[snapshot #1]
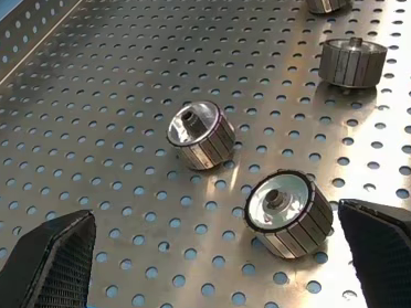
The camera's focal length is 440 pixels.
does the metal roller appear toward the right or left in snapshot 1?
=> Right
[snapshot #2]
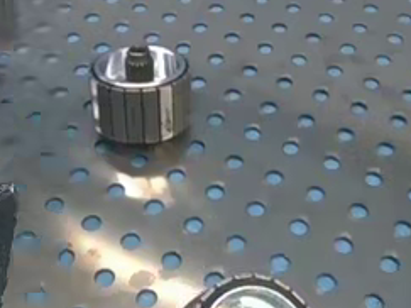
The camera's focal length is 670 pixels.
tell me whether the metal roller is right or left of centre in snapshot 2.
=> Left
